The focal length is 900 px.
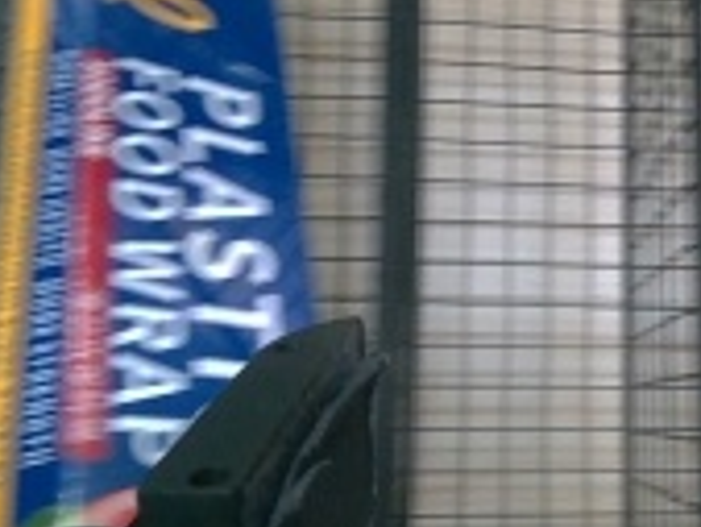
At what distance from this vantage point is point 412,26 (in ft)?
0.998

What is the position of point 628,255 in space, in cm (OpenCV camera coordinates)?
(9.8, -0.3, 30.7)

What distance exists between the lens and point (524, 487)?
0.977ft

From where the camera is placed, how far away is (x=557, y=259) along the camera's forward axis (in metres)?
0.309

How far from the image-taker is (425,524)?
300 millimetres

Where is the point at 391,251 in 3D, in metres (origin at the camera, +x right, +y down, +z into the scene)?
(0.015, -0.004, 0.299)

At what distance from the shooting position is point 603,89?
1.039 feet

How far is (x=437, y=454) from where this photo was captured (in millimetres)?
303

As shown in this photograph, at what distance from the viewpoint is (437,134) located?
1.050ft

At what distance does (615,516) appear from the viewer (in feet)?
0.964

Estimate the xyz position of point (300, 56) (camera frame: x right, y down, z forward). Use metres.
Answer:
(-0.015, -0.071, 0.328)

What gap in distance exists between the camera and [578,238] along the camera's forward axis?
30.9cm
